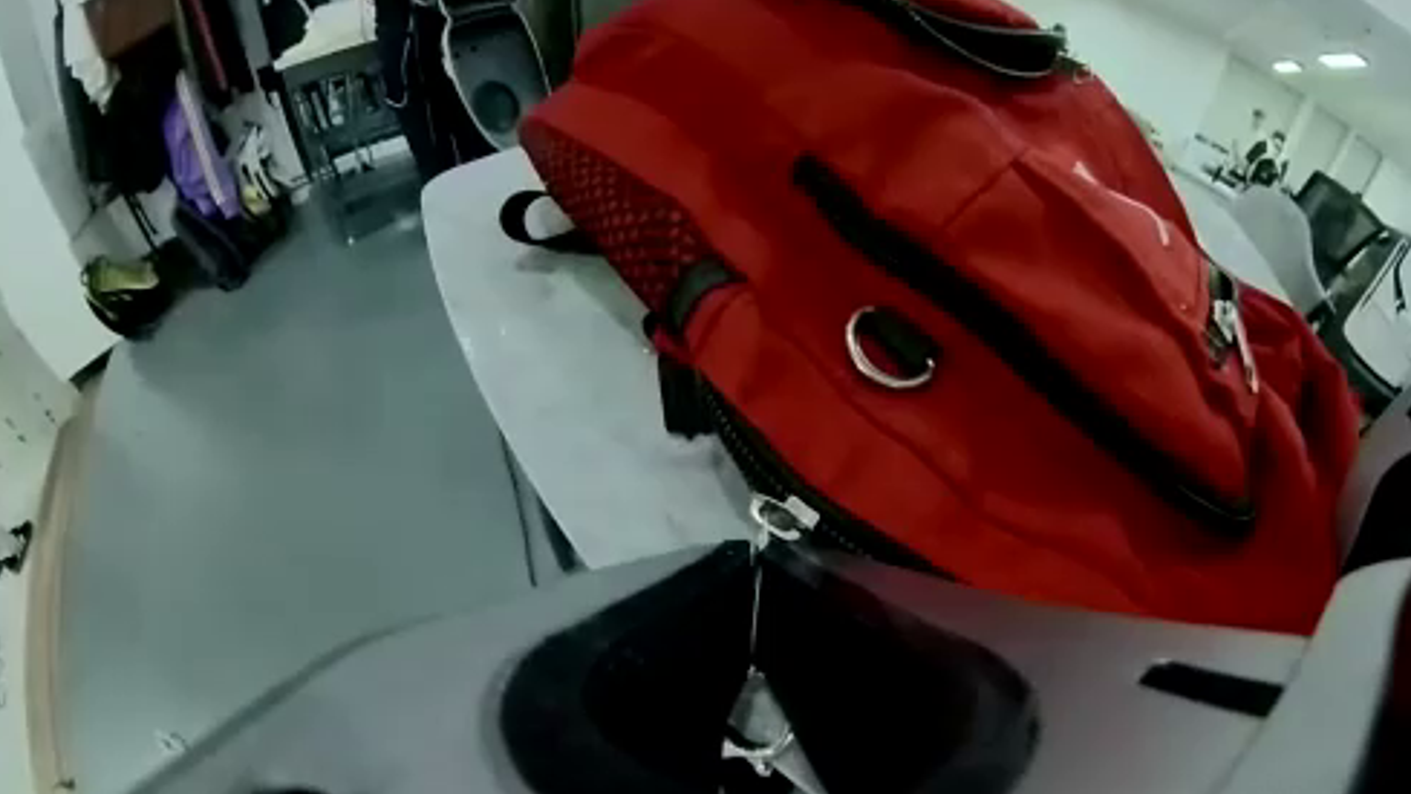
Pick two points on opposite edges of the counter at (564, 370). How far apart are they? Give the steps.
Physical span: about 6.2 cm
Edges: (494, 411), (639, 328)
Span in the image = sqrt((639 - 494)^2 + (411 - 328)^2) = 167 px
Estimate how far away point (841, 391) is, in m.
0.128
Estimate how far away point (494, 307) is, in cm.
17.5
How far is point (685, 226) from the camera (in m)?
0.142
